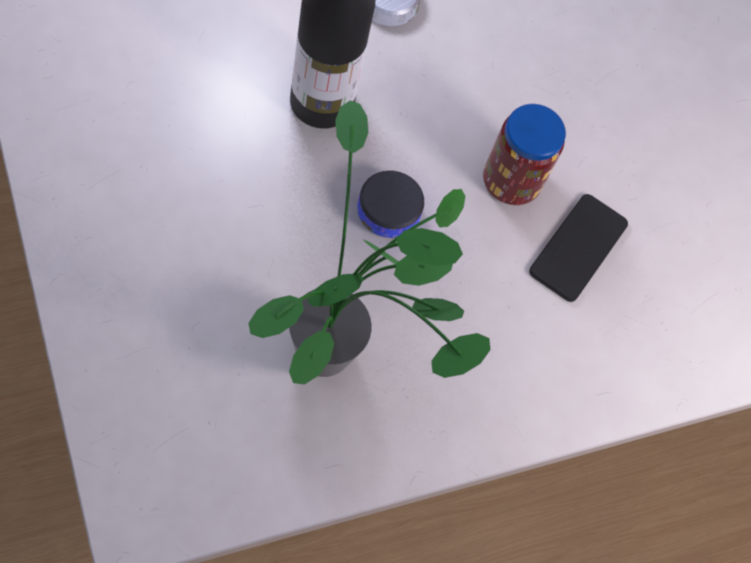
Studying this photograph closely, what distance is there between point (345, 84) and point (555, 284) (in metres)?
0.373

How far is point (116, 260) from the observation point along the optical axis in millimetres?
1579

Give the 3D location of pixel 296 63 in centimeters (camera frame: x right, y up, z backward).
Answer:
(-10.0, 27.7, -159.9)

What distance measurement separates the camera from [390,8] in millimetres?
1739

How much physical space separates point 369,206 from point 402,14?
1.002ft

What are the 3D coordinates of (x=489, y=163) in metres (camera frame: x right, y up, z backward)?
(0.149, 0.156, -1.650)

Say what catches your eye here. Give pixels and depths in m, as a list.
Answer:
- can (390,203): 1.620 m

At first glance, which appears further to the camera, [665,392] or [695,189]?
[695,189]

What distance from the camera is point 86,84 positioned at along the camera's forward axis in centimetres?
167.2

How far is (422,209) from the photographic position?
5.336 ft

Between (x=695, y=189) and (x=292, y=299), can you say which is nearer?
(x=292, y=299)

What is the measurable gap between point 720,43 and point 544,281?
0.489 meters

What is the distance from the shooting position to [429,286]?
1.619 meters

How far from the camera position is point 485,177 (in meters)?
1.674

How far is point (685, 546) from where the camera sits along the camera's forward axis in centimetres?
216.2

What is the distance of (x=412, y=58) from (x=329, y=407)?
524 mm

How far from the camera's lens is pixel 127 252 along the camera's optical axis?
158.5 cm

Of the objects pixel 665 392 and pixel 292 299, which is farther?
pixel 665 392
